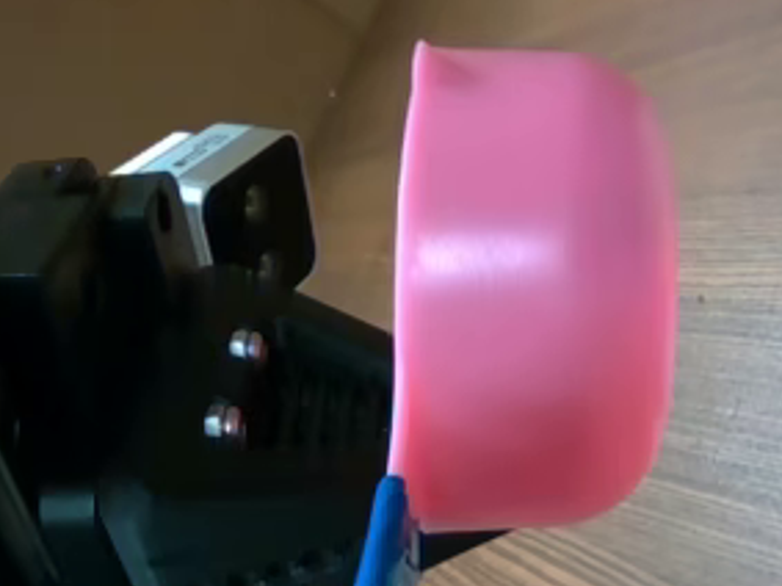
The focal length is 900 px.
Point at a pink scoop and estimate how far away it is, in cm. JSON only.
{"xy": [537, 200], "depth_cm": 10.9}
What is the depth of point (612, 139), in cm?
11.5
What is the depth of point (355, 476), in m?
0.141
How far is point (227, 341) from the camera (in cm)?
16.0
